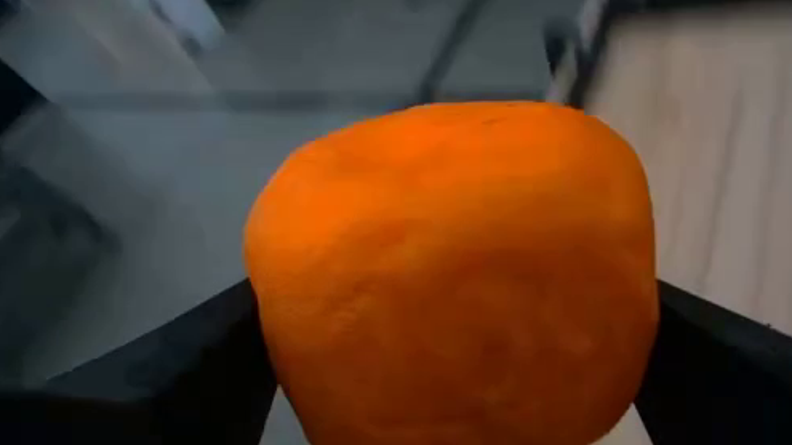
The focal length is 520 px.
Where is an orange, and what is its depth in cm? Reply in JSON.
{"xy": [453, 287], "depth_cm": 7.5}
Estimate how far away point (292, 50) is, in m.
3.001
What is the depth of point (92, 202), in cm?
275.4
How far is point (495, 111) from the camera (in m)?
0.092
